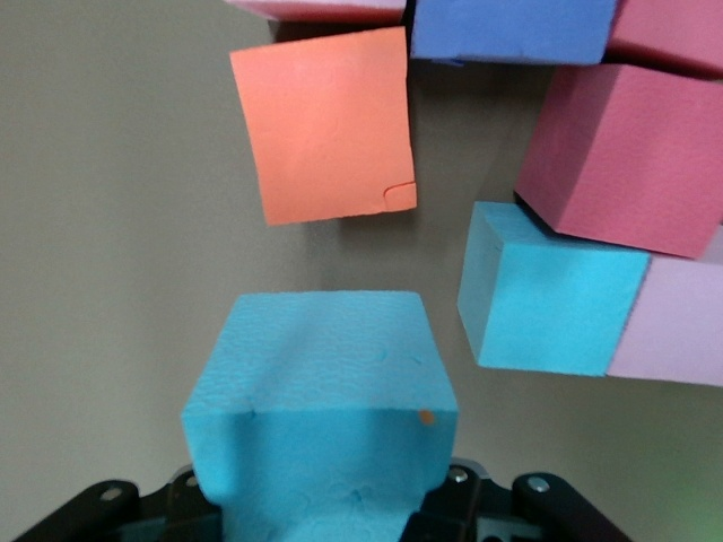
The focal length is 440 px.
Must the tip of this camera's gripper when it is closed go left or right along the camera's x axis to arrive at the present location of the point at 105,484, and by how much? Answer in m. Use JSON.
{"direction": "left", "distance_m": 0.053}

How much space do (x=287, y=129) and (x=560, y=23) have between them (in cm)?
9.6

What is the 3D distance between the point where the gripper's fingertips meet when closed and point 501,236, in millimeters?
103

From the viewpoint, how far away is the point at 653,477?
1.015 ft

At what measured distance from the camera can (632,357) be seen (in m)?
0.20

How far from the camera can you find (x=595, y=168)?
160 millimetres

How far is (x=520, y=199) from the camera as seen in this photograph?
0.23m

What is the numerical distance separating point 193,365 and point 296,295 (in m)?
0.17

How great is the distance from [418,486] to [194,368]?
0.22 metres

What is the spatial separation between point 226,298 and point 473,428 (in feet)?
0.61

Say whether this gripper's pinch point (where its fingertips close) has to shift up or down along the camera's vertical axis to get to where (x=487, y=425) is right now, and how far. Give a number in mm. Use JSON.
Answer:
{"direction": "down", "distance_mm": 43}

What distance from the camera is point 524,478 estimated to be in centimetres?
11.2

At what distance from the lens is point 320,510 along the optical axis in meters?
0.10

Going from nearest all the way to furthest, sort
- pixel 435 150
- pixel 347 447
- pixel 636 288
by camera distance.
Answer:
pixel 347 447 < pixel 636 288 < pixel 435 150

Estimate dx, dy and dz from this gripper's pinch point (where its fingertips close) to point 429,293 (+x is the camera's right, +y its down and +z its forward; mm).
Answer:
(49, -48, 89)

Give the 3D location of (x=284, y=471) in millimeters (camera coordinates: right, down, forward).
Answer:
(-18, 45, 98)

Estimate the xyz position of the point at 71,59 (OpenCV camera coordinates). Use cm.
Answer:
(-13.7, -10.0, 20.4)

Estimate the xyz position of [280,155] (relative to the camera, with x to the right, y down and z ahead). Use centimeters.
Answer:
(-3.0, -4.3, 15.8)

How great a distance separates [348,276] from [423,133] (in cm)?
8.7

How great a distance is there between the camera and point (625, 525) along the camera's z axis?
0.34 m

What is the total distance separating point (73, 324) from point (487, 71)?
0.908ft

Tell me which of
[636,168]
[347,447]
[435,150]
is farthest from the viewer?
[435,150]

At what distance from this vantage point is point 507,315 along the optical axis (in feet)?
0.62

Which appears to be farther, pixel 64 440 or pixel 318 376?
pixel 64 440

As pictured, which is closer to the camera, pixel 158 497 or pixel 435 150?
pixel 158 497

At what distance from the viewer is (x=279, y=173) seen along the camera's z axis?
16.1cm

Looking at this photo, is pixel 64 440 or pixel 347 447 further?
pixel 64 440
